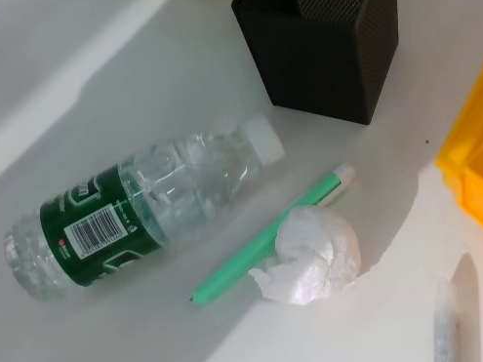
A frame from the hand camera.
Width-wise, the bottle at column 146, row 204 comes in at 0.058 m.
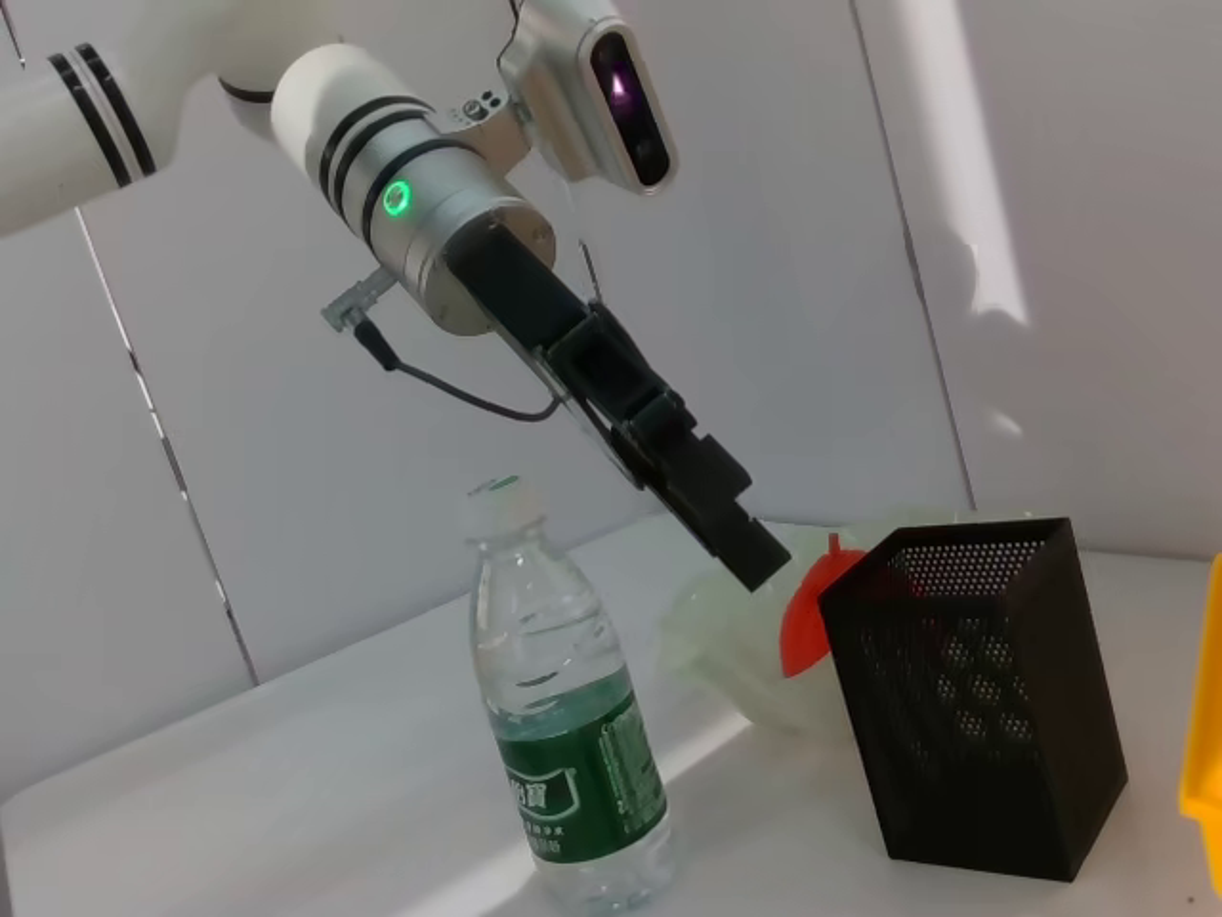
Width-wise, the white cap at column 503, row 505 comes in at 0.021 m.
